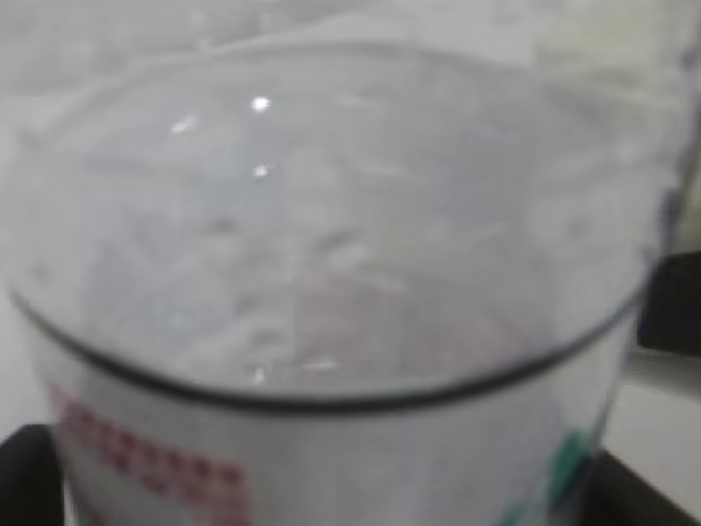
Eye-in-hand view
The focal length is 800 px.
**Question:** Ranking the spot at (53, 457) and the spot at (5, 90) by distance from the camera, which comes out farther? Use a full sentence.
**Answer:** Comparing how far the spot at (53, 457) and the spot at (5, 90) are from the camera, the farther is the spot at (5, 90).

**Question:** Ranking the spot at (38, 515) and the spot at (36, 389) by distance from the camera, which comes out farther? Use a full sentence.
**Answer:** Comparing how far the spot at (38, 515) and the spot at (36, 389) are from the camera, the farther is the spot at (36, 389).

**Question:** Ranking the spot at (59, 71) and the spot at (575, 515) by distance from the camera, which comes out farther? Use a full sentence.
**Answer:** Comparing how far the spot at (59, 71) and the spot at (575, 515) are from the camera, the farther is the spot at (59, 71).

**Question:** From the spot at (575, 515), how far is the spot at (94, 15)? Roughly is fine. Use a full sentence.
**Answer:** As the crow flies, the spot at (575, 515) to the spot at (94, 15) is 35 centimeters.

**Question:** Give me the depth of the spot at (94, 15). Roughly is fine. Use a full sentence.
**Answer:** Looking through the camera, the spot at (94, 15) is about 39 centimeters away.

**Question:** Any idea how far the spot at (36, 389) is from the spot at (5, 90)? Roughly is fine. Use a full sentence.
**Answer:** Measured in 3D, the distance from the spot at (36, 389) to the spot at (5, 90) is 21 centimeters.

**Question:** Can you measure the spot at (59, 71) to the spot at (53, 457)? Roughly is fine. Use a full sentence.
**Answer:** A straight line from the spot at (59, 71) to the spot at (53, 457) would be 32 centimeters long.

